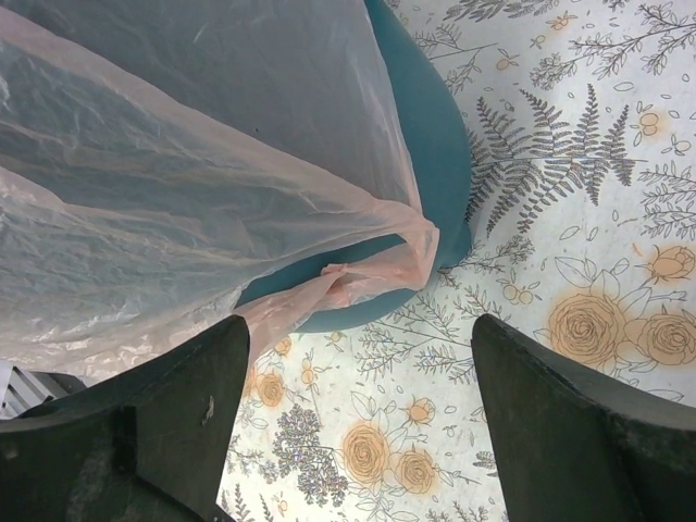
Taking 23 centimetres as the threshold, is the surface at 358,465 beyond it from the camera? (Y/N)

Y

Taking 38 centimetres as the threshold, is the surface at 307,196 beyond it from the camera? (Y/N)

N

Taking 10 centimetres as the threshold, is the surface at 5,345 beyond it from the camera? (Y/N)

Y

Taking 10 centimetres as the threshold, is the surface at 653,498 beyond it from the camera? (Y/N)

N

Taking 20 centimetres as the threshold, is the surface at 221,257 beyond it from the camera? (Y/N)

N

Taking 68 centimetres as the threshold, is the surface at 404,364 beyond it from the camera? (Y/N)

N

